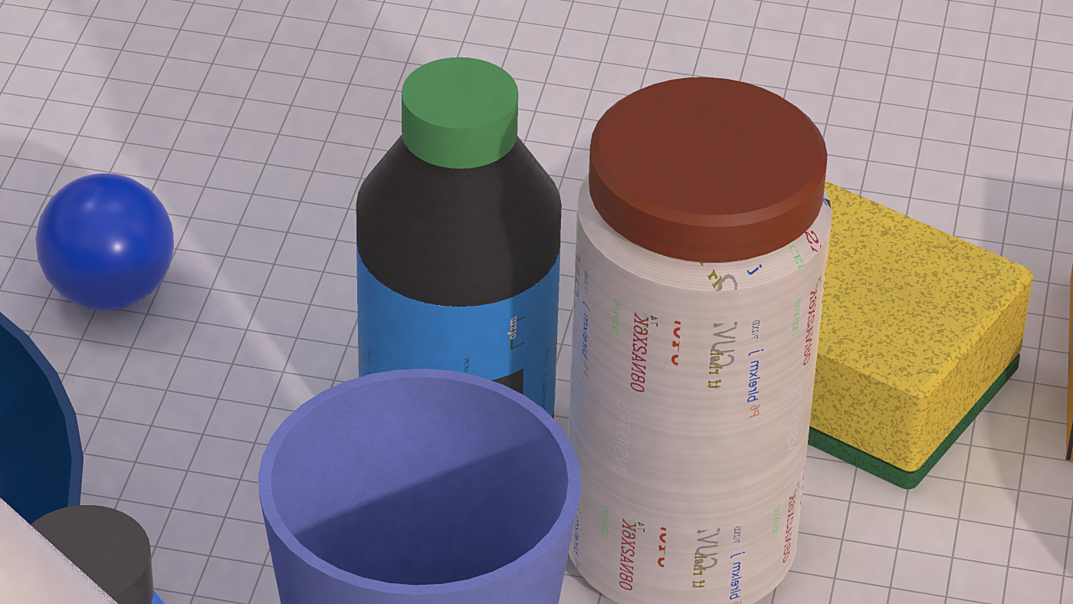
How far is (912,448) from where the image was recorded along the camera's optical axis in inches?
35.50

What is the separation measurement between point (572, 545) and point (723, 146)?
0.133m

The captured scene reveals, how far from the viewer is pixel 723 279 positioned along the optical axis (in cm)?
79.1

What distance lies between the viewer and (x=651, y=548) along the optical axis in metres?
0.851

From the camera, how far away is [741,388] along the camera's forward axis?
81.4 cm

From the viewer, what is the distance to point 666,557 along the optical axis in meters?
0.852

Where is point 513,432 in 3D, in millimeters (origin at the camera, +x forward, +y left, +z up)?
(790, 5, -31)

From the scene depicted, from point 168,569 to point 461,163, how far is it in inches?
5.52

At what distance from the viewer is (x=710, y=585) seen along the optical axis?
859 millimetres

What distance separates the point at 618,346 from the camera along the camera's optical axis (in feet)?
2.668

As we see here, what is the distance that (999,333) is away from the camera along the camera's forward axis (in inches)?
36.29

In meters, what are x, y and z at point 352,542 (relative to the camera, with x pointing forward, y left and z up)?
(0.812, 0.045, -0.059)

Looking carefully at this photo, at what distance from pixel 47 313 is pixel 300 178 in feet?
0.312

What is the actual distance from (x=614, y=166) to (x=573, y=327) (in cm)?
5.9

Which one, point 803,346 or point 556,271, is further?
point 556,271

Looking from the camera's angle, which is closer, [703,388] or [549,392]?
[703,388]

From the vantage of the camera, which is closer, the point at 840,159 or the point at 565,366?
the point at 565,366

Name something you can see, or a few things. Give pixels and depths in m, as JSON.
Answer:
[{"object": "bottle", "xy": [460, 238], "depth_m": 0.847}, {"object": "ball", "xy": [104, 241], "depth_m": 0.935}]
